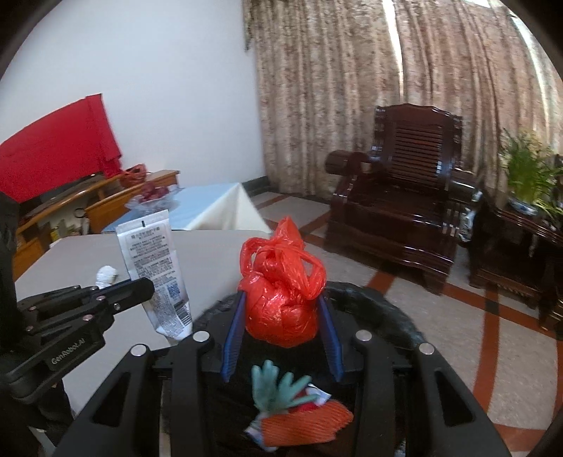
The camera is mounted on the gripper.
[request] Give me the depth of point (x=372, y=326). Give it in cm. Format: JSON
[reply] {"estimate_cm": 27.7}
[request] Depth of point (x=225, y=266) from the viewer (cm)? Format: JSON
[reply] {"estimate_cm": 46.2}
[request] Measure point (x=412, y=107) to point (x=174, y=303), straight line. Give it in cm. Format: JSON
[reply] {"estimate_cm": 175.5}
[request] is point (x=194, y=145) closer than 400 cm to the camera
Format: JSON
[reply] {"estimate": true}
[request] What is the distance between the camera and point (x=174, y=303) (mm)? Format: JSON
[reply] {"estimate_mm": 159}
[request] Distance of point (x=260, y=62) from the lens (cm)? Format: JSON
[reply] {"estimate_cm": 195.3}
